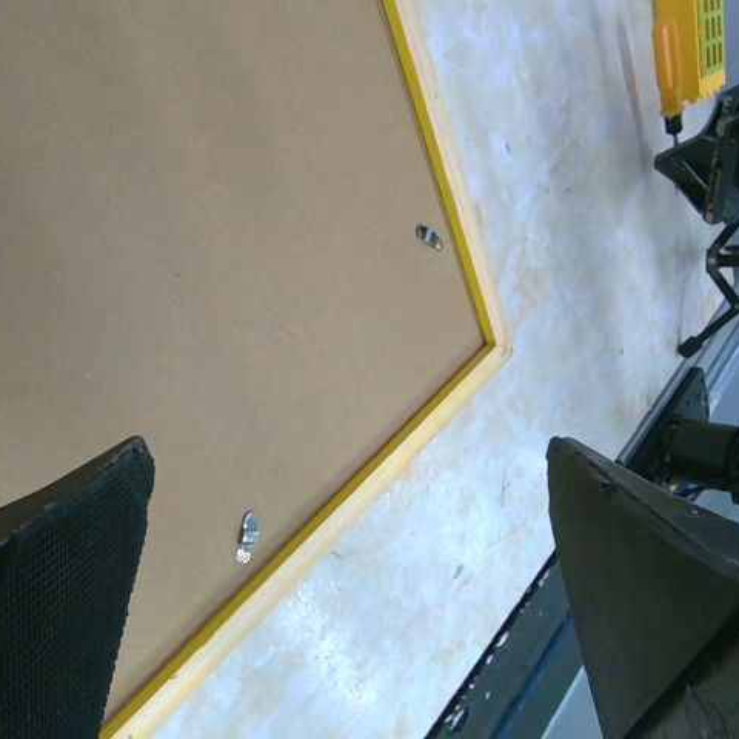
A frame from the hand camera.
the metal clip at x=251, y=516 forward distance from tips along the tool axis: 6.5cm
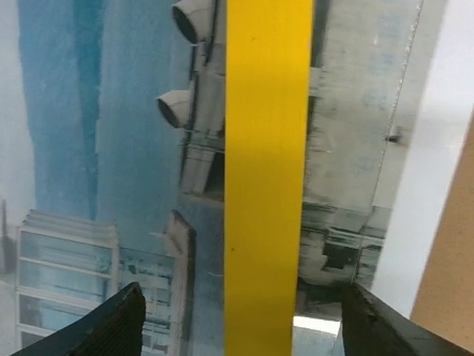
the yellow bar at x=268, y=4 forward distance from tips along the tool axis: 2.2cm
